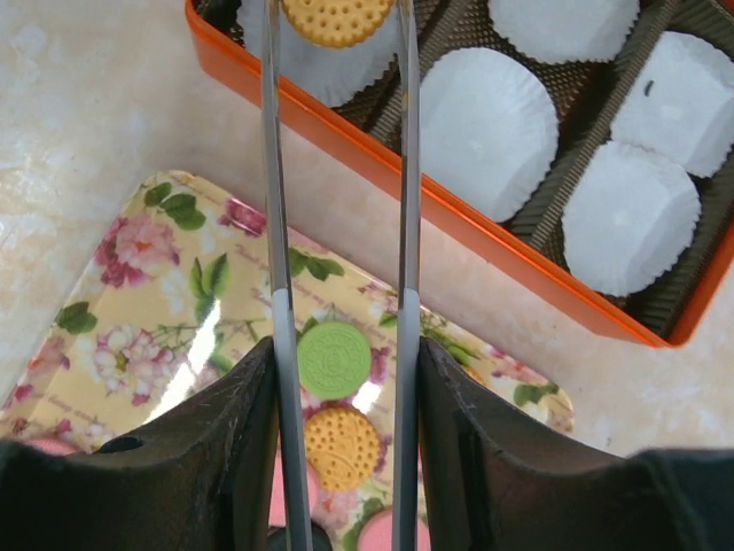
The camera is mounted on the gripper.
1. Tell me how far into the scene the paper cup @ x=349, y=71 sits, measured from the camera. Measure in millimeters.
277 mm or so.
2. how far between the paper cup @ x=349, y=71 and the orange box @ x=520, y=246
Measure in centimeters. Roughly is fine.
Looks like 13 cm.
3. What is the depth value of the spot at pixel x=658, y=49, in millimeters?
Close to 325 mm.
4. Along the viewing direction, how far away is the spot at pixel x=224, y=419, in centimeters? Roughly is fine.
Looks like 8 cm.
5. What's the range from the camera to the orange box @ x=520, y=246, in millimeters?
261 mm or so.
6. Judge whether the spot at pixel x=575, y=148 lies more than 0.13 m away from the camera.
Yes.
